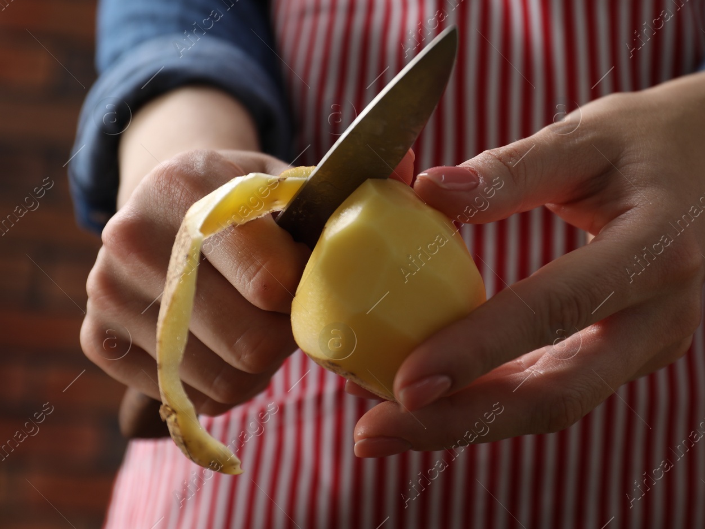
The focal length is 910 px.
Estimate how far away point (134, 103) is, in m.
0.402
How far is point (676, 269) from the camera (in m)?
0.306
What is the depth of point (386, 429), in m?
0.296
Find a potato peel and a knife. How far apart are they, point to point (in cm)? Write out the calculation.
Potato peel: at (184, 288), depth ~ 27.6 cm
Knife: at (342, 174), depth ~ 29.2 cm
Difference in the image plane ~ 5.9 cm
Depth difference = 29.2 - 27.6 = 1.6 cm
Distance = sqrt(difference in the image plane**2 + depth difference**2) = sqrt(5.9**2 + 1.6**2) = 6.1 cm
